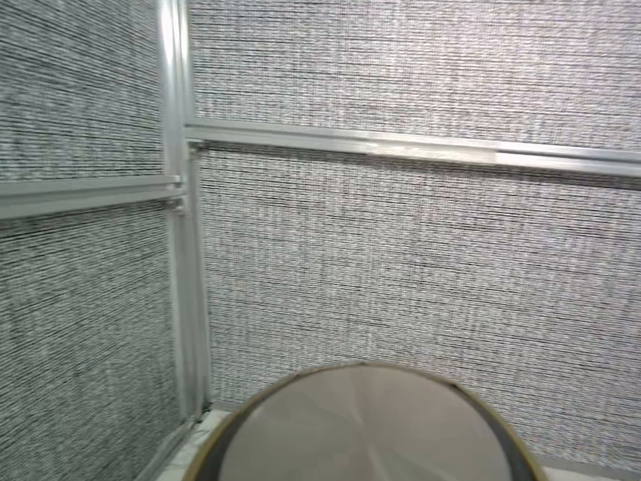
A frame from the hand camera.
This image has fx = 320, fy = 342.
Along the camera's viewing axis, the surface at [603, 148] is 41.9 centimeters out.
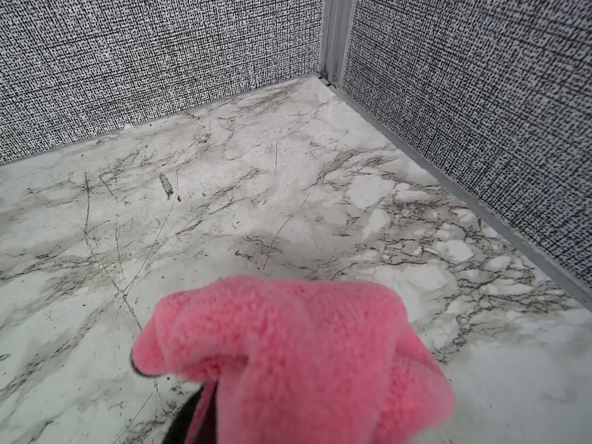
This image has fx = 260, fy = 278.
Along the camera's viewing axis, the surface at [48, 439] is 16.3 centimeters out.
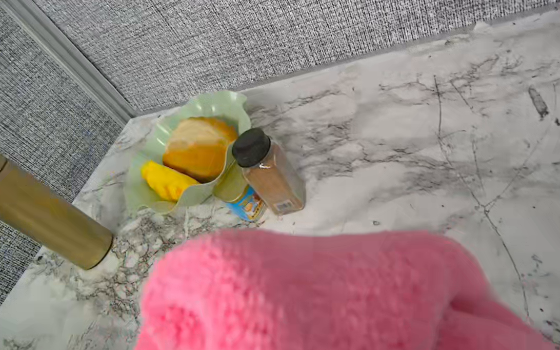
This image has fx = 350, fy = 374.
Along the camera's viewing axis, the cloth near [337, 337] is 6.3 centimeters out.
